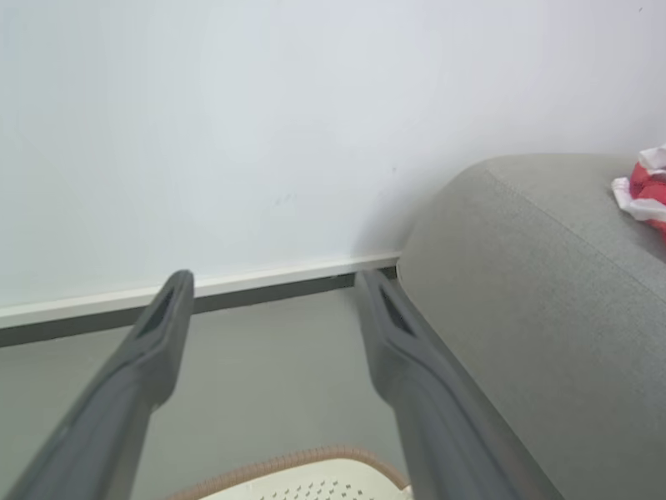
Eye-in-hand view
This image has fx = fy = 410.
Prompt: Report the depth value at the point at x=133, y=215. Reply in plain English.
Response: Relative to the camera, the point at x=133, y=215 sits at a depth of 0.477 metres.

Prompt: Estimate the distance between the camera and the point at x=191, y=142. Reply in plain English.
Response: The point at x=191, y=142 lies at roughly 0.464 metres from the camera.

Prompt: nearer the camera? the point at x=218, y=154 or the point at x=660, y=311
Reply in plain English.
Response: In the depth comparison of the point at x=218, y=154 and the point at x=660, y=311, the closer one is the point at x=660, y=311.

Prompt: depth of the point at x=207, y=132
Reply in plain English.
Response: The z-distance from the camera to the point at x=207, y=132 is 0.467 metres.

